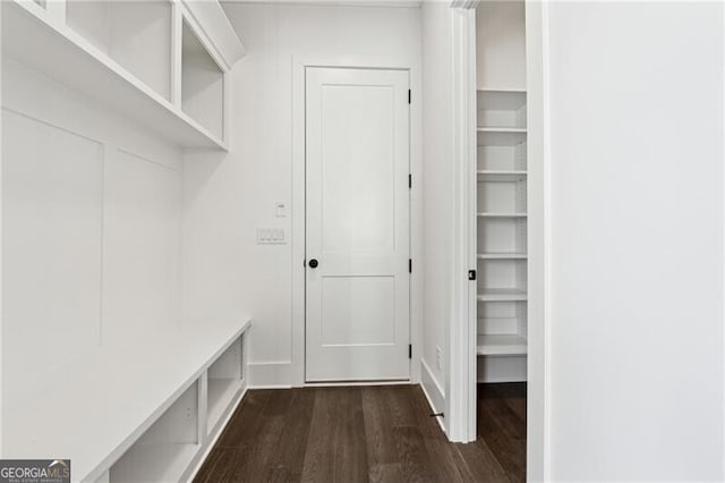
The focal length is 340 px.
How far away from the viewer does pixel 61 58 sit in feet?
3.74

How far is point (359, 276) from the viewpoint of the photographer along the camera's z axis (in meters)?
2.61

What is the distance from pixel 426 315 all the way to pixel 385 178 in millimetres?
1057

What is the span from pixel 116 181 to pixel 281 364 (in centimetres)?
161

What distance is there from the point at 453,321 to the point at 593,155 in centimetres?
122

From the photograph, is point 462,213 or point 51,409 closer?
point 51,409

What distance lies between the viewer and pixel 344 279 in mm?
2605

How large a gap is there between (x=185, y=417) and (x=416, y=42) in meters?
2.85

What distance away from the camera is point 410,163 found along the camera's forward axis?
8.58 feet

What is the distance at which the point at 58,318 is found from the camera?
4.33 ft

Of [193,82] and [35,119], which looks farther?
[193,82]

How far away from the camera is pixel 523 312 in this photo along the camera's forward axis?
2572 mm

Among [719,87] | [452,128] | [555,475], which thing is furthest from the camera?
[452,128]

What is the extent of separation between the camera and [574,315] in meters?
0.83

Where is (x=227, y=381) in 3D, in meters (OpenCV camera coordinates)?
(-0.94, 0.97, 2.40)

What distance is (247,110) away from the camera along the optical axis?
101 inches

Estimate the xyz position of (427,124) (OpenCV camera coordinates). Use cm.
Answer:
(46, -83, 243)

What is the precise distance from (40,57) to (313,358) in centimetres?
219

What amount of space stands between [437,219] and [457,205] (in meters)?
0.33

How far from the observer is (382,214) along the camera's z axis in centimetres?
261

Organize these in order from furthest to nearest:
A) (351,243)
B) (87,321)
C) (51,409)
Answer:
(351,243) > (87,321) > (51,409)

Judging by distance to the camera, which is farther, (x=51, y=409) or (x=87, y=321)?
(x=87, y=321)

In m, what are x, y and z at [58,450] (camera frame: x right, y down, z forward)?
(-0.86, 0.59, 0.97)
